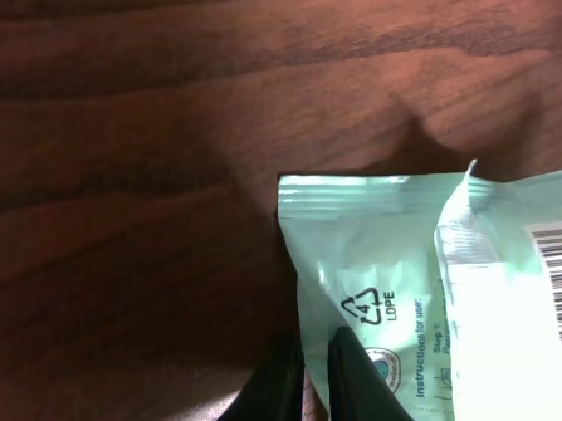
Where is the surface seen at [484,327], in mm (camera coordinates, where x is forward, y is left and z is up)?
(80, -42, -24)

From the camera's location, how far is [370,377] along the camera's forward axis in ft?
0.226

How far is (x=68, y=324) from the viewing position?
79mm

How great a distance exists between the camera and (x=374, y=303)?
8.6 centimetres

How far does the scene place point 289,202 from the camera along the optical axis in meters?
0.091

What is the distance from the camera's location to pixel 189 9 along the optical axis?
0.251 ft

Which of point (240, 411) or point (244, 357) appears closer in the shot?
point (240, 411)

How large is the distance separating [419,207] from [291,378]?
0.048m

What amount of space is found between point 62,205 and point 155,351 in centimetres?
3.4

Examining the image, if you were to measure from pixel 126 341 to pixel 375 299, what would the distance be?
2.00 inches

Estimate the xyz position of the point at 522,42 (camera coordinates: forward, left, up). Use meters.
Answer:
(0.108, -0.067, 0.047)

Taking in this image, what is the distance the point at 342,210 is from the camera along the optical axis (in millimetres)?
93

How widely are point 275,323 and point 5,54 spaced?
7.2 centimetres

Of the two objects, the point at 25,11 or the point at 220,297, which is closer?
the point at 25,11

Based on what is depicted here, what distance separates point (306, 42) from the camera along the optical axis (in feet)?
0.281

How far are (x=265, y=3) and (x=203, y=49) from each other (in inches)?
0.64

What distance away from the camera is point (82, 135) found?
0.242 ft

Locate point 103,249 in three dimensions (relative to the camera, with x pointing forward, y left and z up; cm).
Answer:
(7.8, 3.3, -0.7)

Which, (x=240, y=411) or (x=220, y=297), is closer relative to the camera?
(x=240, y=411)

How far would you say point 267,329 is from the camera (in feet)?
0.308
